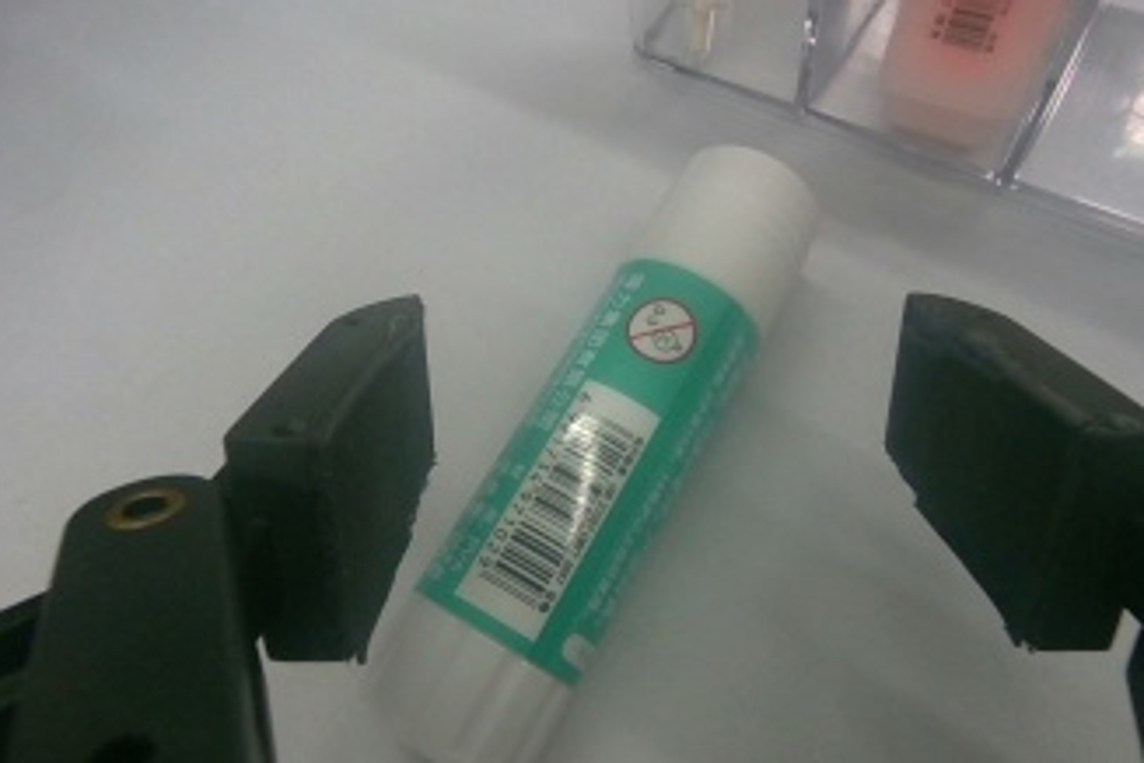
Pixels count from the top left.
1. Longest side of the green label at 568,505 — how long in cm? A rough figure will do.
6 cm
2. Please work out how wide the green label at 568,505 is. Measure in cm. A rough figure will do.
2 cm
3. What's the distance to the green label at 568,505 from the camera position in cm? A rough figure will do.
10 cm
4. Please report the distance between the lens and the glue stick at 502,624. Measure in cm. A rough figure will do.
9 cm
